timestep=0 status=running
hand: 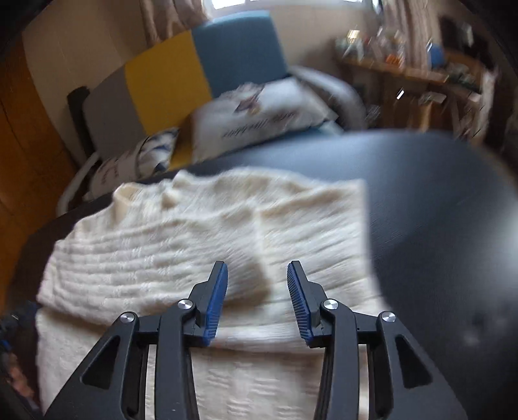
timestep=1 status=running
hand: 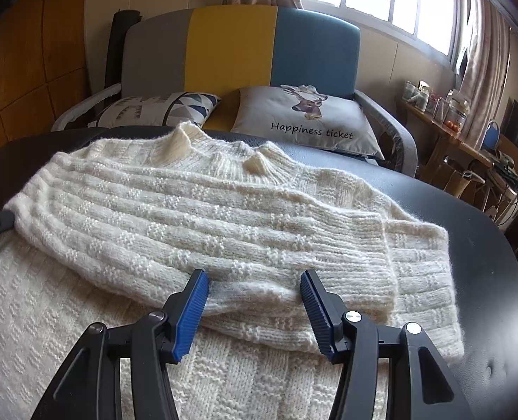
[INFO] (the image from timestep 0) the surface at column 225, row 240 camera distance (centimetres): 15.9
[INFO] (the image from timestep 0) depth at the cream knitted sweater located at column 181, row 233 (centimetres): 17.7
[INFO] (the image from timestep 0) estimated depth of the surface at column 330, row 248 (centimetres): 13.3
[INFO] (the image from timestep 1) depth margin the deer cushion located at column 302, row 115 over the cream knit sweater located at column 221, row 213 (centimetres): 50.5
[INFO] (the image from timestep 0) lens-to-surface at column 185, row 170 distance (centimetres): 30.6
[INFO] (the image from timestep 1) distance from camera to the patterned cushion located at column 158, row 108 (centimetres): 63.8
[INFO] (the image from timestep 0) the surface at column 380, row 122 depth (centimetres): 79.5
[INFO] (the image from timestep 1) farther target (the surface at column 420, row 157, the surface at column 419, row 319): surface at column 420, row 157
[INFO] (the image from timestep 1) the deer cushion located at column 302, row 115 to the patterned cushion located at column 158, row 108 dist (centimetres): 49.4
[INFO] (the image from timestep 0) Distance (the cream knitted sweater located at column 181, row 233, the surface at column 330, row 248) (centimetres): 13.0
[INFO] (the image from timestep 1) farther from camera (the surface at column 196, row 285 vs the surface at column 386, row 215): surface at column 386, row 215
